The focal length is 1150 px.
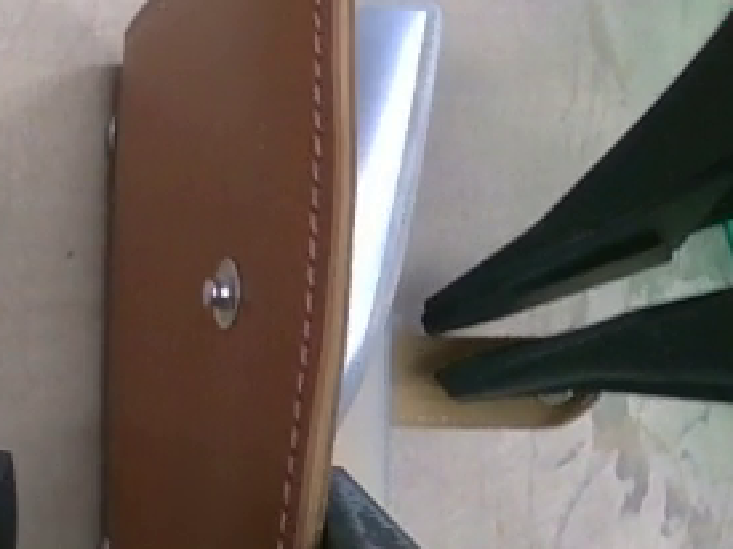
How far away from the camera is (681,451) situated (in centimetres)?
38.7

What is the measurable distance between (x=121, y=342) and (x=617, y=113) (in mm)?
225

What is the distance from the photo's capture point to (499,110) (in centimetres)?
31.3

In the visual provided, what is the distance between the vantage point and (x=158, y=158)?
0.17 meters

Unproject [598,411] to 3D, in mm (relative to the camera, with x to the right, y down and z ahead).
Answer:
(65, 40, 343)

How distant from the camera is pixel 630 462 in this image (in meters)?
0.36

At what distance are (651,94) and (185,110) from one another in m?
0.26

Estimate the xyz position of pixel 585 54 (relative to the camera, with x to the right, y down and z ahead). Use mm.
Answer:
(63, -65, 355)

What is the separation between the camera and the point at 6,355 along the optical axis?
18.2 cm

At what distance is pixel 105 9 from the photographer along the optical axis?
0.673ft

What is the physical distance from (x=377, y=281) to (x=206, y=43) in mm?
78

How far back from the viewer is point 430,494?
10.77 inches

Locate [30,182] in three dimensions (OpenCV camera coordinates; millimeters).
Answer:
(-57, -16, 188)

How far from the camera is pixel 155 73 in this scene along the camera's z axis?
0.17 m

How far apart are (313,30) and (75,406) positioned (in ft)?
0.30

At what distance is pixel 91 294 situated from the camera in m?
0.20

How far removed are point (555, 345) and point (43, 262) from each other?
0.10 m

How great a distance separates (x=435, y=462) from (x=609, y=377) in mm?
69
